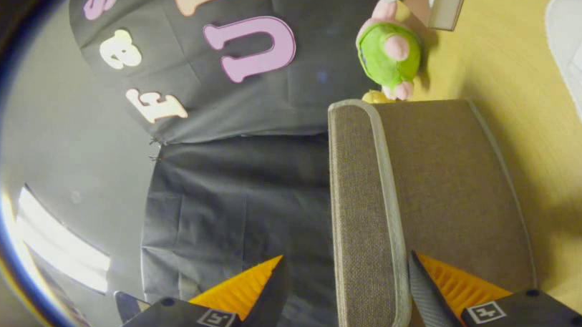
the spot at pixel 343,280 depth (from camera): 5.1 in
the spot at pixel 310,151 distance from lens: 40.5 in
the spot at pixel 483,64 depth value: 6.6 in
